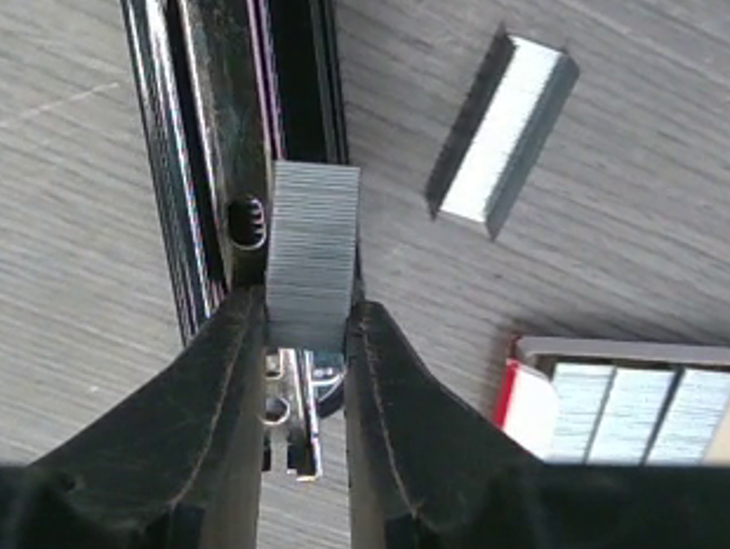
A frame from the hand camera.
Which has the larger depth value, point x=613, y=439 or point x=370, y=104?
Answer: point x=613, y=439
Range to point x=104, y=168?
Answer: 16.6 centimetres
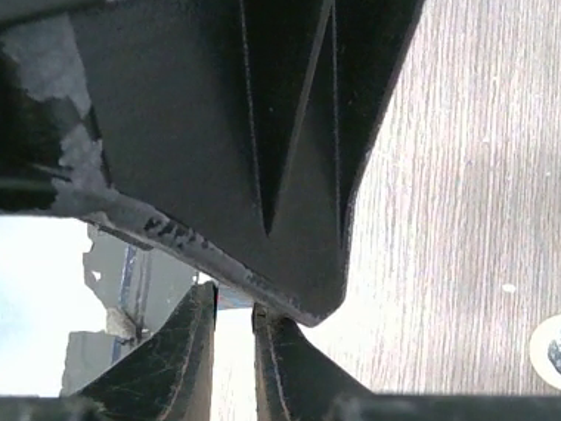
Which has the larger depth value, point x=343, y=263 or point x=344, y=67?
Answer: point x=343, y=263
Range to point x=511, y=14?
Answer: 33.0 centimetres
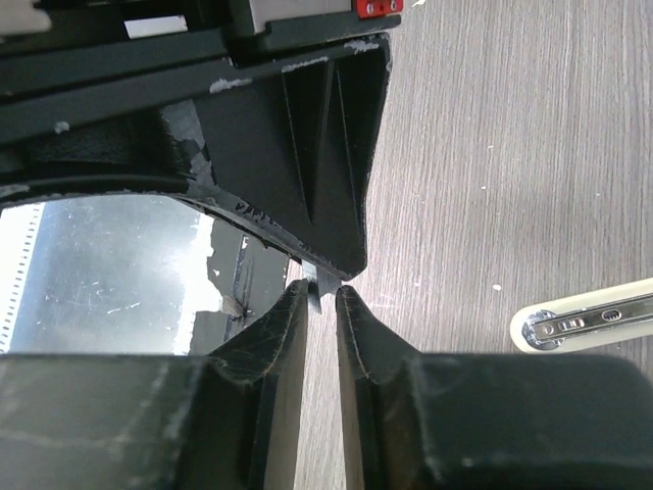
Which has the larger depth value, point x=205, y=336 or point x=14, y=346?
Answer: point x=14, y=346
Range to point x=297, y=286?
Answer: 14.0 centimetres
